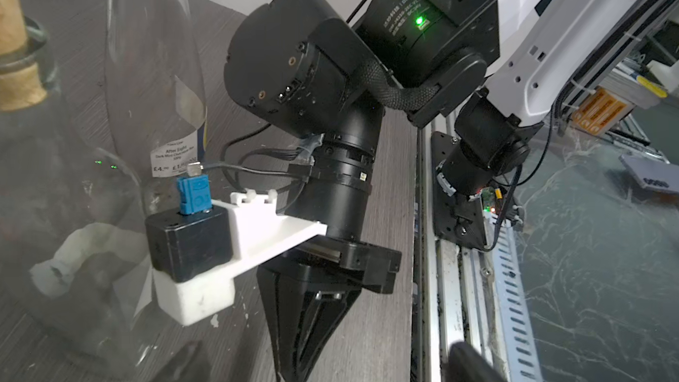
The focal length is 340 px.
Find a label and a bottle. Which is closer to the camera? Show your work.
Label: at (172, 157), depth ≈ 27.7 cm
Bottle: at (155, 85), depth ≈ 23.7 cm
Compare the depths: 23.7 < 27.7
Closer: bottle
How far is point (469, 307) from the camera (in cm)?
38.9
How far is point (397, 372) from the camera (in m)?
0.32
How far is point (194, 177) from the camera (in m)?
0.16
